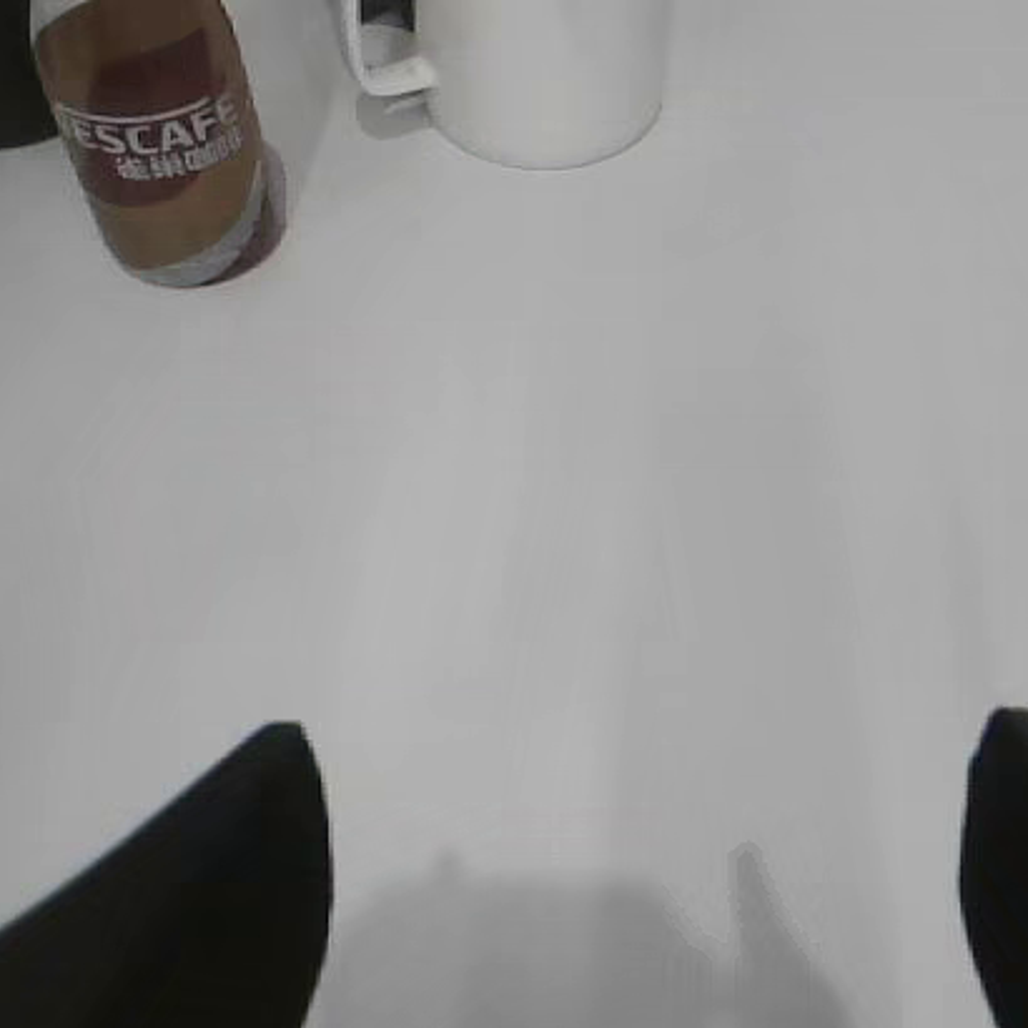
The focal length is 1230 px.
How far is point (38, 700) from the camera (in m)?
0.290
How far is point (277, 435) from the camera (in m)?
0.342
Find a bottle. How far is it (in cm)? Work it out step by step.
Location: (146, 86)
Edges: (72, 153), (252, 108)
Size in pixels = sqrt((252 - 72)**2 + (153 - 108)**2) = 186 px
Physical size ~ 4.9 cm
Depth = focal length * physical size / size in pixels = 1230 * 4.9 / 186 = 32.4 cm
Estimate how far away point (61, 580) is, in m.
0.310
